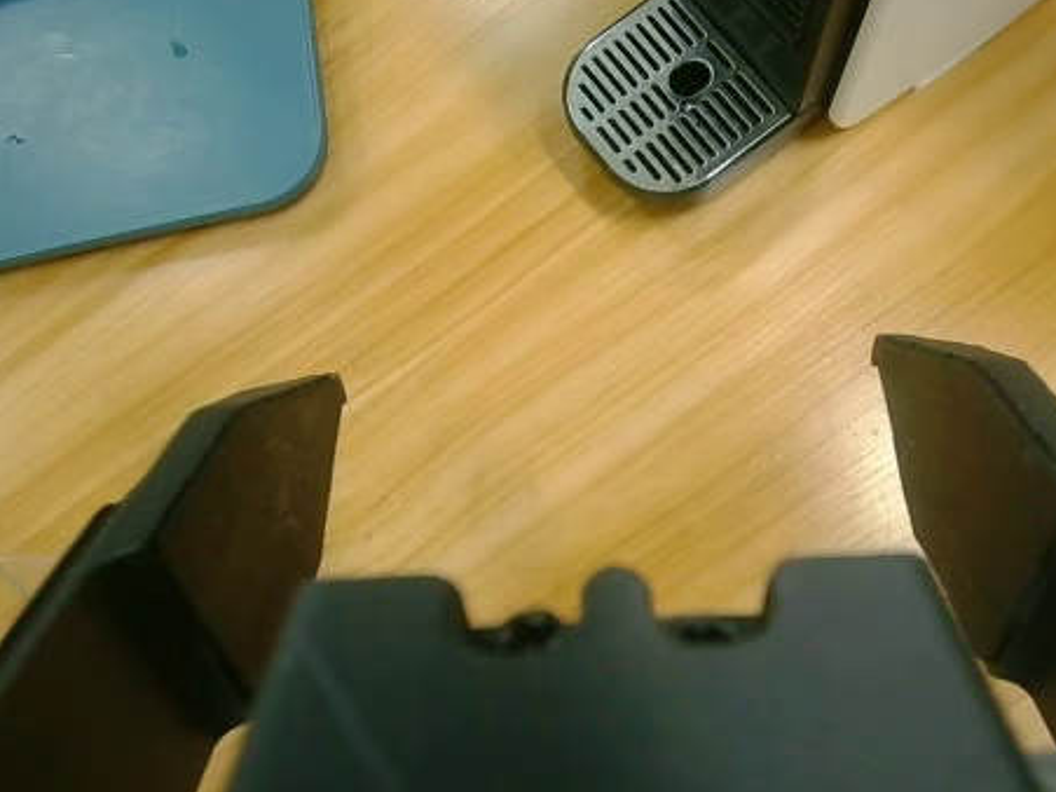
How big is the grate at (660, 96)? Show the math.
True size ≈ 8.2 cm
Edges: (605, 33), (724, 169)
Size in pixels = √((724 - 605)² + (169 - 33)²) = 181 px
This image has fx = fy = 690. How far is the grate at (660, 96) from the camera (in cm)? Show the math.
Distance from the camera = focal length · true size / size in pixels = 690 · 8.2 / 181 = 31.3 cm
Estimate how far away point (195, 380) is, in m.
0.319
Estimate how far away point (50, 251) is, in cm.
32.5
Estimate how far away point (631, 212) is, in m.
0.317
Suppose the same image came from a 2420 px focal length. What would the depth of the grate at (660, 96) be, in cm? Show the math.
Distance from the camera = focal length · true size / size in pixels = 2420 · 8.2 / 181 = 109.6 cm
